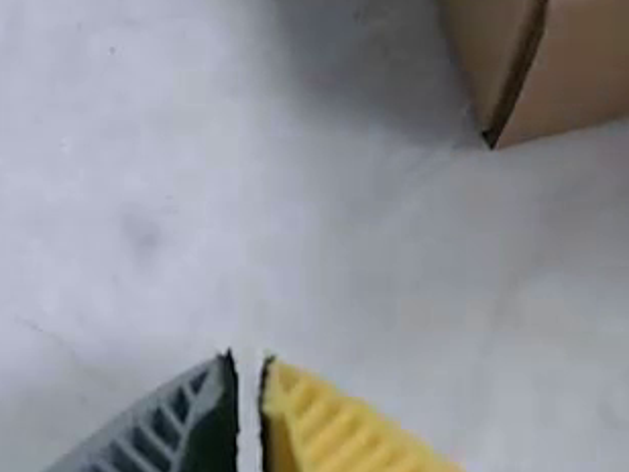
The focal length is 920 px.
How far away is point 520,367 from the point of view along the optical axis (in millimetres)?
184

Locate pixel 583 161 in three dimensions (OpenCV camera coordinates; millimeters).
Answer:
(56, -16, 193)

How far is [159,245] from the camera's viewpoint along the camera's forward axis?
0.195m

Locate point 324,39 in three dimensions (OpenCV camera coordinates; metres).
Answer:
(0.002, -0.044, 0.203)

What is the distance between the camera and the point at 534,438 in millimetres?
180

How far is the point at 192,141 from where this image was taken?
0.200 meters

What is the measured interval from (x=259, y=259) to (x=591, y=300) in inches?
2.67

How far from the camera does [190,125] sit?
201 mm

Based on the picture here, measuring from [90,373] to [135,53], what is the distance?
0.071 metres

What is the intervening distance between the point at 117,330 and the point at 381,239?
58 mm

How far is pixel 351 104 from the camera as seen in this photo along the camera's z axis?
199mm

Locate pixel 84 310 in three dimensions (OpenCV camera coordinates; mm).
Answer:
(-48, 16, 193)

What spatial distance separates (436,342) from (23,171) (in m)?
0.097

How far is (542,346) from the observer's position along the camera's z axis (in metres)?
0.184

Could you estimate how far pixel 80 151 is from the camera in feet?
0.660

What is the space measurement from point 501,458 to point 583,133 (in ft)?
0.231

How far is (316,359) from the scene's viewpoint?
0.620 feet

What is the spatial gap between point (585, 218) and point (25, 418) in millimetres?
122
